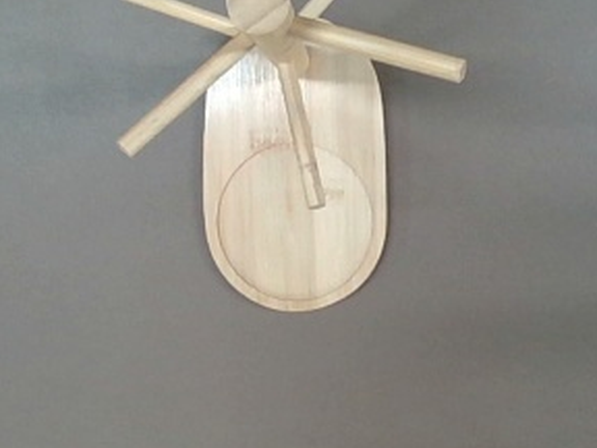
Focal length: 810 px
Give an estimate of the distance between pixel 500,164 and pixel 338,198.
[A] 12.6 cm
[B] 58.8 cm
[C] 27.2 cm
A
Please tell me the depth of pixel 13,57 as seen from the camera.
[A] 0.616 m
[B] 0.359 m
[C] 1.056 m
A
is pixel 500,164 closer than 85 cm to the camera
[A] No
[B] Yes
B
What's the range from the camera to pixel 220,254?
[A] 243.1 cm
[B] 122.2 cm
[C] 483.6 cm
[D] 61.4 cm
D
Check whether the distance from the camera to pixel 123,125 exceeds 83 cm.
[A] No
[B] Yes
A
